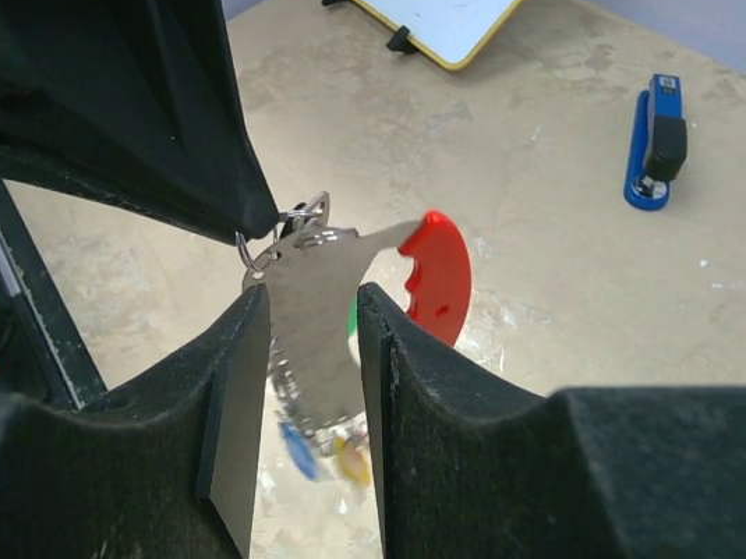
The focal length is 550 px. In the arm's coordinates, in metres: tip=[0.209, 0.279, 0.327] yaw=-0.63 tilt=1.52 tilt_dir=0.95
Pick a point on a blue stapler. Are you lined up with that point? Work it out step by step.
Blue stapler: at (657, 154)
Where the gripper would land, going straight down: (371, 501)
Gap right in the image ≈ 0.265 m
Gap up in the image ≈ 0.250 m
Image right, in the arm's axes = (cos(yaw), sin(yaw)) = (cos(-0.63), sin(-0.63)) = (0.808, -0.589)
Image up, in the arm's axes = (-sin(yaw), cos(yaw)) = (0.589, 0.808)
Move = gap right * image right + gap up * image up = 0.265 * (0.808, -0.589) + 0.250 * (0.589, 0.808) = (0.361, 0.046) m
New position = tip + move = (0.209, 0.279) + (0.361, 0.046) = (0.570, 0.325) m
Length of the move = sqrt(0.361^2 + 0.046^2) = 0.364 m
Lined up (within 0.02 m)? 0.364 >= 0.02, so no
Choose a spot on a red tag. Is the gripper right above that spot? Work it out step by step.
Red tag: at (441, 280)
Where the gripper would land, going straight down: (371, 501)
Gap right in the image ≈ 0.044 m
Gap up in the image ≈ 0.035 m
Image right, in the arm's axes = (cos(yaw), sin(yaw)) = (cos(-0.63), sin(-0.63)) = (0.808, -0.589)
Image up, in the arm's axes = (-sin(yaw), cos(yaw)) = (0.589, 0.808)
Move = gap right * image right + gap up * image up = 0.044 * (0.808, -0.589) + 0.035 * (0.589, 0.808) = (0.056, 0.002) m
New position = tip + move = (0.209, 0.279) + (0.056, 0.002) = (0.265, 0.281) m
Length of the move = sqrt(0.056^2 + 0.002^2) = 0.056 m
Lined up (within 0.02 m)? 0.056 >= 0.02, so no
